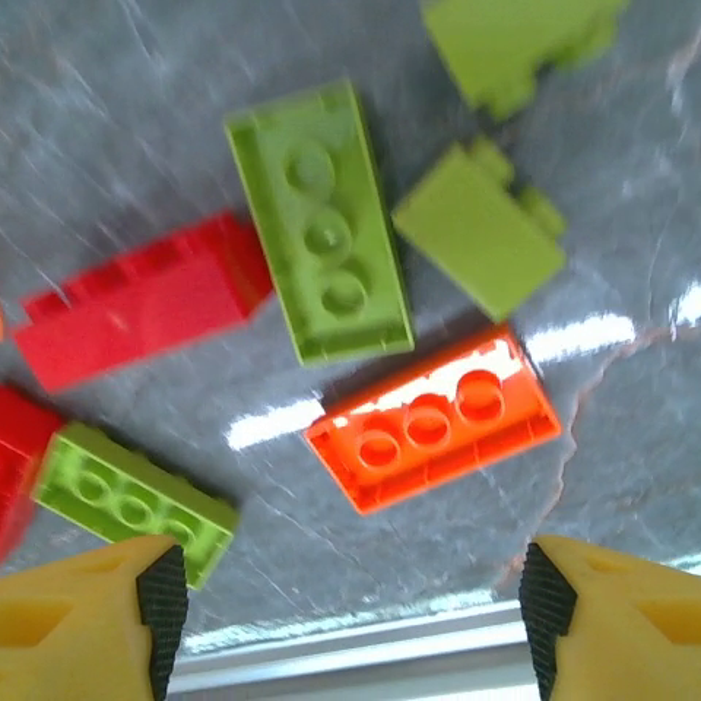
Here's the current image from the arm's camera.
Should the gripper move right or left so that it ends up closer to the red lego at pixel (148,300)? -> left
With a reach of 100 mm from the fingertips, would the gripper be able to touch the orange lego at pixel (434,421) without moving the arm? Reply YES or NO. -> YES
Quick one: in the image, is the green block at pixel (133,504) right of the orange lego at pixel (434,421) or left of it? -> left
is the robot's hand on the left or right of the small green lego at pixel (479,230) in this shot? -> left
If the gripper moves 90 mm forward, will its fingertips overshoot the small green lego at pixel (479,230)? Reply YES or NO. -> YES
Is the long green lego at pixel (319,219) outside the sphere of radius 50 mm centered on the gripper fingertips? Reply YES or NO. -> YES
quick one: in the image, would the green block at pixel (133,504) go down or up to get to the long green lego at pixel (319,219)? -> up
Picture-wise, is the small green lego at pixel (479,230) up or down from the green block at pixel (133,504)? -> up
